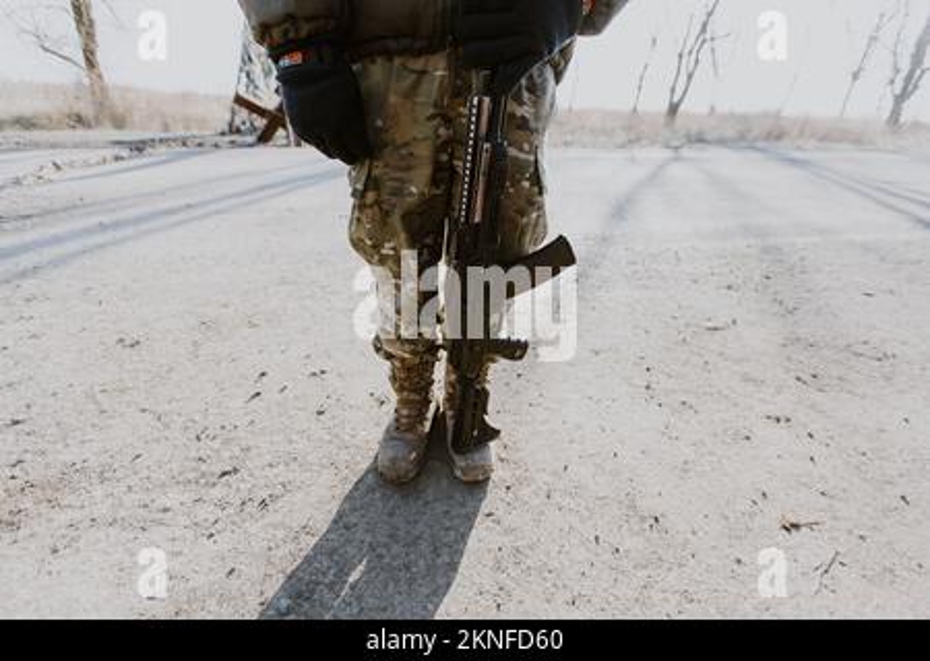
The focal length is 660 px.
1. Range to the rifle? In m, please. Answer in JSON.
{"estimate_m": 1.30}
2. The muddy boot at pixel <408, 420> — depth? In m, please. Answer in JSON.
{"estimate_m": 1.50}
3. Who's farther from the camera here, point <751, 562> or point <261, 422>? Answer in JSON.
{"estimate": "point <261, 422>"}
4. I want to know how far point <736, 391> is from the camera. In m, please. Answer in JSON.
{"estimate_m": 1.78}
